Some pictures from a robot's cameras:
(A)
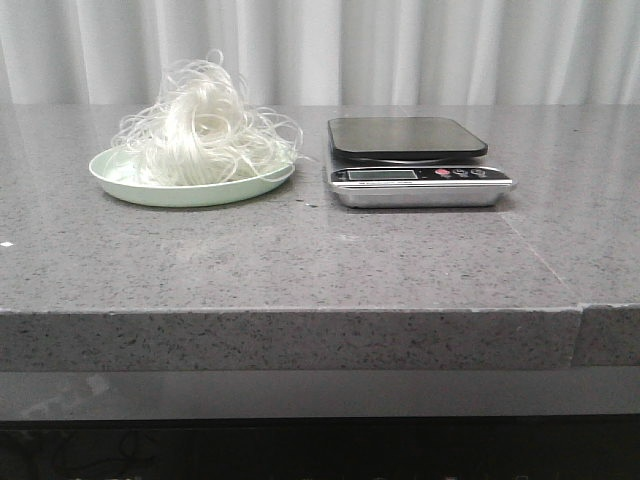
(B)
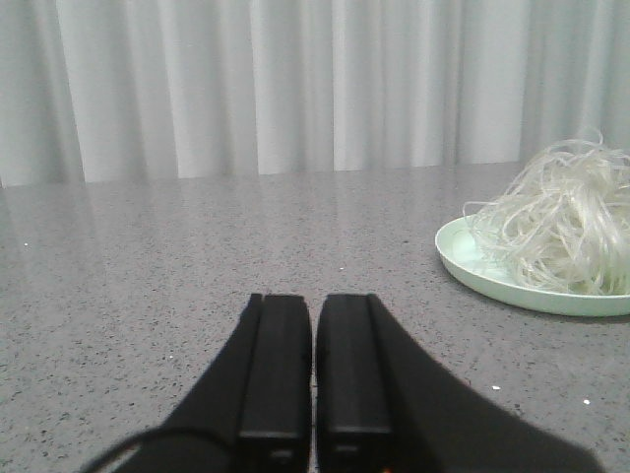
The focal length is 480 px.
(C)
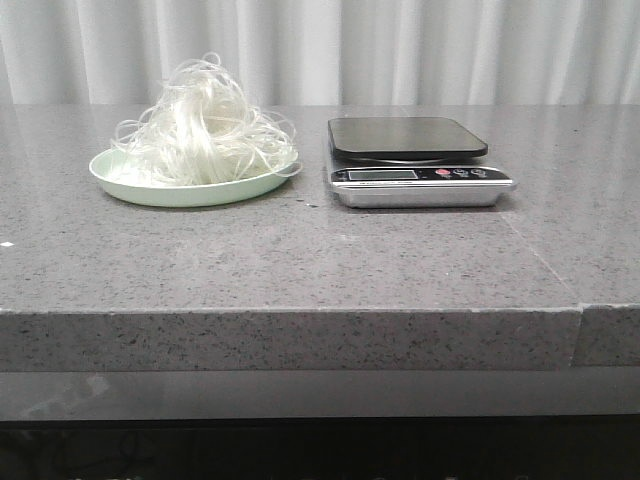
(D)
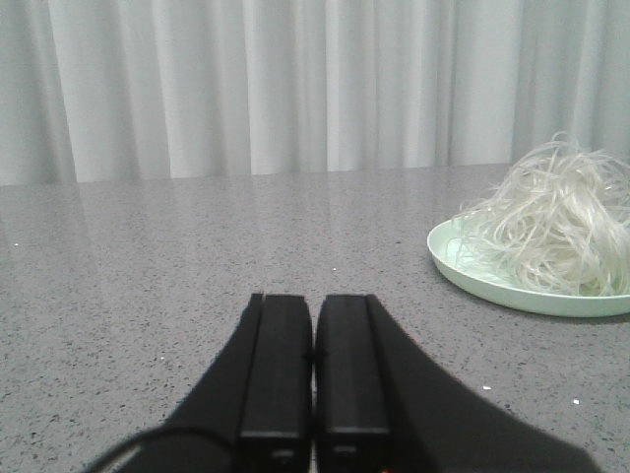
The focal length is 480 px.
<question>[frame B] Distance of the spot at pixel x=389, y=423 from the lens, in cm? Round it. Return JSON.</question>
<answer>{"estimate_cm": 8}</answer>
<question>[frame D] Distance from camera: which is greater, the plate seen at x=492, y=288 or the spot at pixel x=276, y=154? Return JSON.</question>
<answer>{"estimate": "spot at pixel x=276, y=154"}</answer>
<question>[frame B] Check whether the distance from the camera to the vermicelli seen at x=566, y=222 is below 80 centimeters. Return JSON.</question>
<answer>{"estimate": true}</answer>
